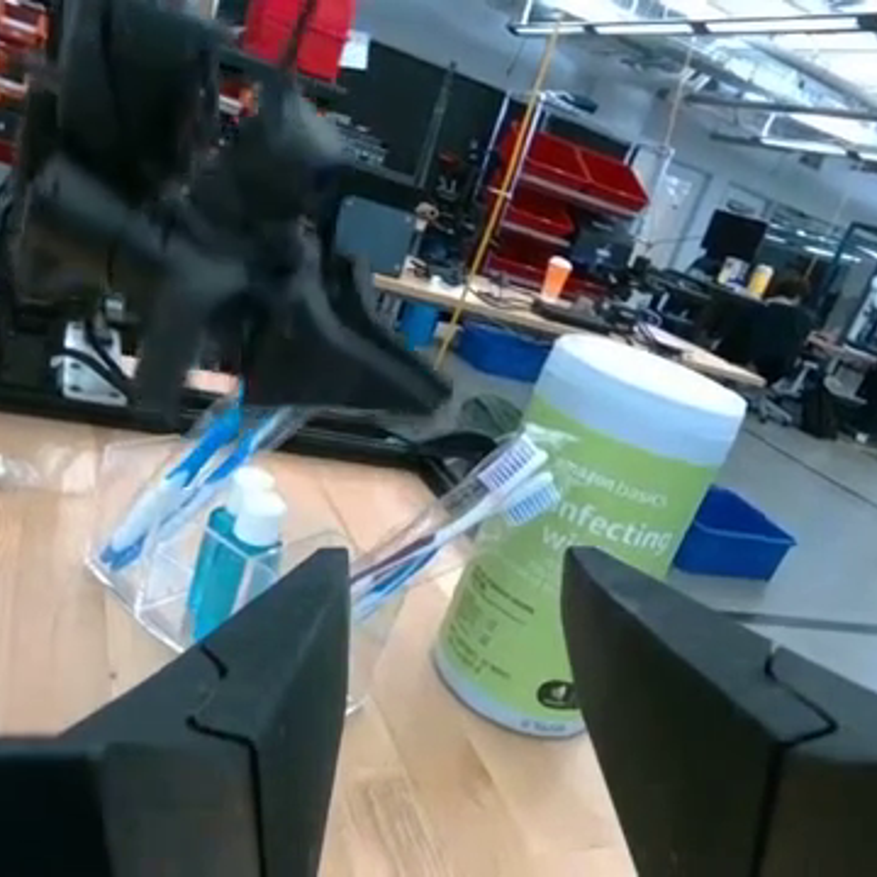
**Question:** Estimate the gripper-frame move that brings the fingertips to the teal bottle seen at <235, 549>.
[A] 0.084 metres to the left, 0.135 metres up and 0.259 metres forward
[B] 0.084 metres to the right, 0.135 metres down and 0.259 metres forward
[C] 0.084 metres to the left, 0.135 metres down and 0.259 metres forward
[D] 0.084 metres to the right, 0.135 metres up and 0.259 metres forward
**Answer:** [C]

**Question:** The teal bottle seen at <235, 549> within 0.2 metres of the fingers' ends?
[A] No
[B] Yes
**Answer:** [A]

